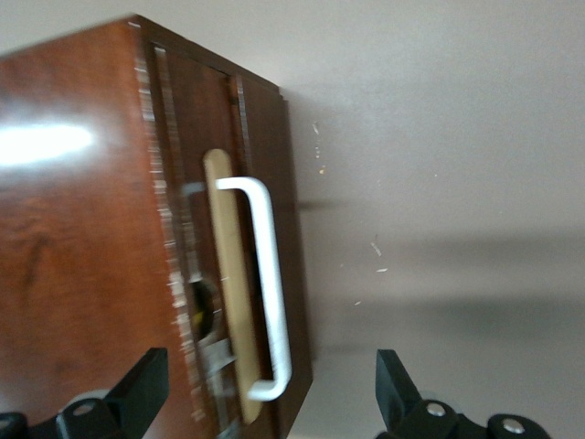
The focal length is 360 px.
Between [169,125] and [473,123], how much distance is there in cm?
27.0

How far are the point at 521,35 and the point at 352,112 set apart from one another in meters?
0.156

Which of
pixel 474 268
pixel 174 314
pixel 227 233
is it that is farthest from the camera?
pixel 474 268

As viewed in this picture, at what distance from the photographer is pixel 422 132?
0.342 m

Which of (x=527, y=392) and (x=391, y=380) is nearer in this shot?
(x=391, y=380)

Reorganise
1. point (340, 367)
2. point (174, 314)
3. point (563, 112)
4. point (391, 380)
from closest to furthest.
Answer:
point (391, 380) → point (174, 314) → point (563, 112) → point (340, 367)

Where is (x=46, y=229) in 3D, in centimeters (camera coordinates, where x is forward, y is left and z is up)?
(22.8, 16.2, -0.4)

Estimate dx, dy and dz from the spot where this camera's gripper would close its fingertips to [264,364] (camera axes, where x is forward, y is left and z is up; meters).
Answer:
(0.114, 0.014, -0.049)

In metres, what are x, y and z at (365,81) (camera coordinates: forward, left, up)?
(0.350, -0.069, 0.141)

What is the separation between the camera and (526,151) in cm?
31.6

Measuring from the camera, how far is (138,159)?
0.195 meters

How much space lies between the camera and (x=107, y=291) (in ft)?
0.724

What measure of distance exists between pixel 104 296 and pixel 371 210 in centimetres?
25.7

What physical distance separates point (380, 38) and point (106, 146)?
0.270 metres

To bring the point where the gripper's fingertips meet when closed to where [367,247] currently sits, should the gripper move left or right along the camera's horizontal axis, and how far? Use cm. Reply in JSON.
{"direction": "right", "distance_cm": 8.8}

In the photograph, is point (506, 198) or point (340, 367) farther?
point (340, 367)

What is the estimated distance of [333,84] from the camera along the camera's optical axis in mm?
360

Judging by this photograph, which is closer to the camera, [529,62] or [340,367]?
[529,62]

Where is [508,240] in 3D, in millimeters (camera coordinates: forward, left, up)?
(334, -202, -16)

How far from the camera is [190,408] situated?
0.705 feet

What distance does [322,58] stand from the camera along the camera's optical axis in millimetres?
358

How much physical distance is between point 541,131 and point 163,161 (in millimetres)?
316

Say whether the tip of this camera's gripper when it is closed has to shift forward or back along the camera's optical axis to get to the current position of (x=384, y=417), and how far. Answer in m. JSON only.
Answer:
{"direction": "back", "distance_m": 0.032}

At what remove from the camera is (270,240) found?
0.780ft

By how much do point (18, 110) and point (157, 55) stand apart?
100mm

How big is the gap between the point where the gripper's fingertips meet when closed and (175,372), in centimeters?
8.5

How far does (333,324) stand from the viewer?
0.407 m
